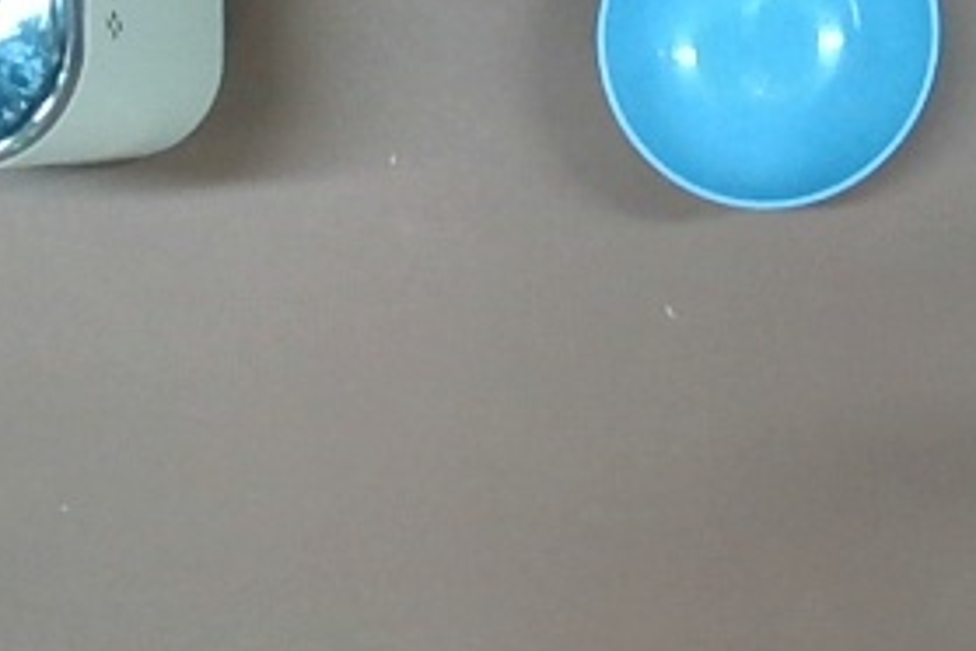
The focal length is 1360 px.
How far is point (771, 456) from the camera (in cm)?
62.2
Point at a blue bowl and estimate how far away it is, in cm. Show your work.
Location: (767, 33)
Edges: (596, 35), (942, 35)
Size in pixels = 942 - 596 = 346 px
True size ≈ 13.8 cm
Distance from the camera = focal length * true size / size in pixels = 1360 * 13.8 / 346 = 54.2 cm
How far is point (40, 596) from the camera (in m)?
0.643
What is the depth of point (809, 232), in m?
0.605
